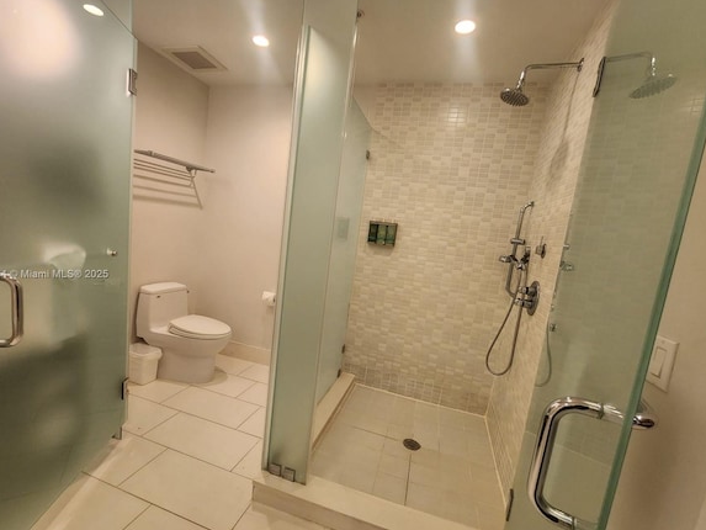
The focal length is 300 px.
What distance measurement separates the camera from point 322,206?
128 centimetres

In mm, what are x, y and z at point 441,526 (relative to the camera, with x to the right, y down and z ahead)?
(384, 1147, 1285)

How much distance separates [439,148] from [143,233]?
2373 millimetres

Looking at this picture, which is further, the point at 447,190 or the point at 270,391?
the point at 447,190

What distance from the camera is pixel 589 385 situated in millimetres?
696

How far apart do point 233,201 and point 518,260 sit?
2392mm

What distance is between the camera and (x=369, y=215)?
245 cm

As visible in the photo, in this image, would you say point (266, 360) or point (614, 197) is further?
point (266, 360)

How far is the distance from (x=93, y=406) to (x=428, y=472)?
183cm

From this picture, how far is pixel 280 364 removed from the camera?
4.54ft

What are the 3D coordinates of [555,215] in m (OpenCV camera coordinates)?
(1.03, -0.25, 1.57)

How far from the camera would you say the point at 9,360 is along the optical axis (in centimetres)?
105

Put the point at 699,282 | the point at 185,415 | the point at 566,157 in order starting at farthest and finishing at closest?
the point at 185,415 > the point at 566,157 > the point at 699,282

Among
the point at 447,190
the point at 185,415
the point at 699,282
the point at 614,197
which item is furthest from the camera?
the point at 447,190

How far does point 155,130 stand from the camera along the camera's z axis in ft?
7.65

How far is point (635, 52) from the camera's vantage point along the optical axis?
2.70 feet

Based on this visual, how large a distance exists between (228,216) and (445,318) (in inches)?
83.6

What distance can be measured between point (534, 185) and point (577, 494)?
1.87 m

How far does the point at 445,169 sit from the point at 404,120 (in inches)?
19.3

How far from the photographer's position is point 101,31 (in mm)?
1288

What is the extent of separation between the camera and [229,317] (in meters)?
2.87

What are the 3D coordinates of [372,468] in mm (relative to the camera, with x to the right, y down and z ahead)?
(105, 1138, 1636)

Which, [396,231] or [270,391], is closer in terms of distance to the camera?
[270,391]
